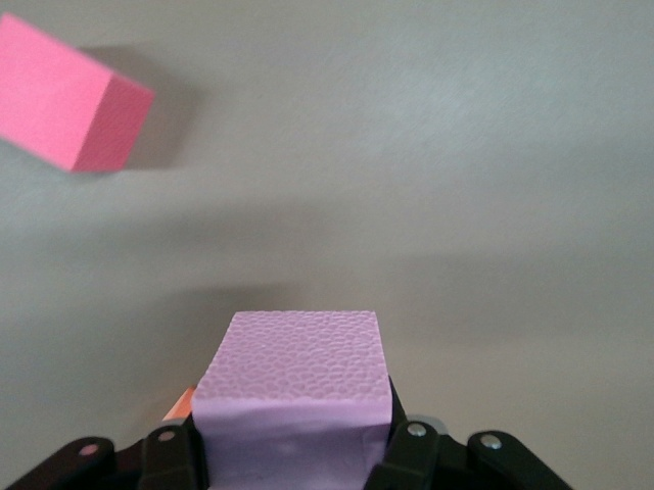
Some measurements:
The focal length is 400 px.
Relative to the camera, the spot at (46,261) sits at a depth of 0.28 m.
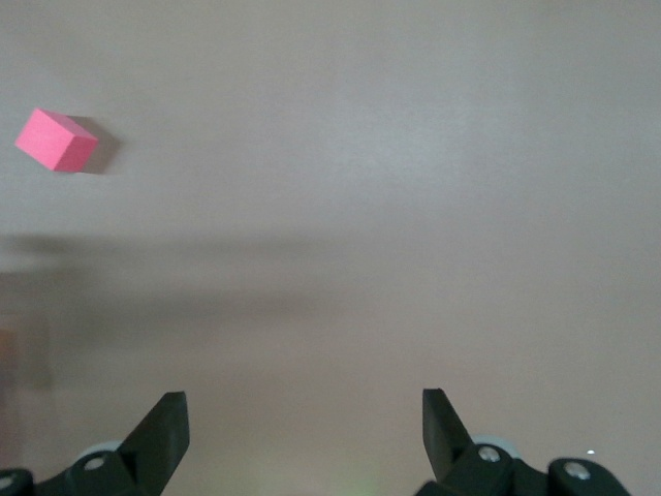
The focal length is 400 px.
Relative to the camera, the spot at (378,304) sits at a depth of 0.63 m.
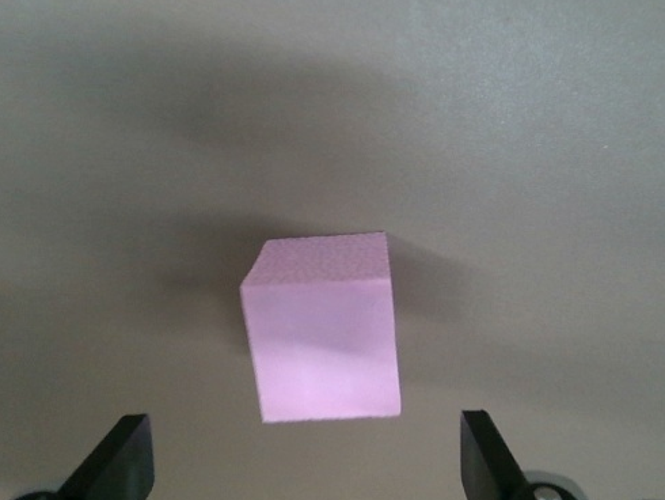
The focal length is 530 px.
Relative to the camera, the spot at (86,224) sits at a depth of 0.26 m.
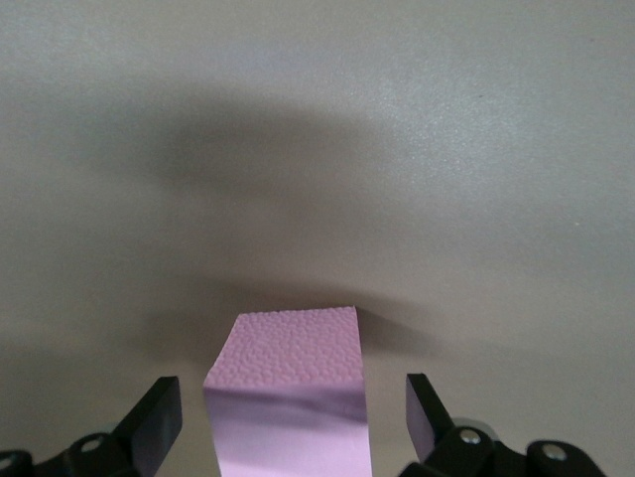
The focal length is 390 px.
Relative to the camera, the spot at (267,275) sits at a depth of 0.18 m.
